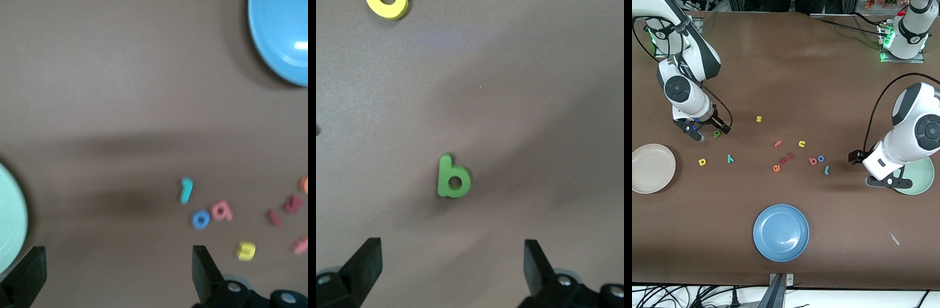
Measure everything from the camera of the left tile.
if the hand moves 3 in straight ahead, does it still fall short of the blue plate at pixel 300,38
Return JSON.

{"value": true}

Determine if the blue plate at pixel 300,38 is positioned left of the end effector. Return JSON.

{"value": false}

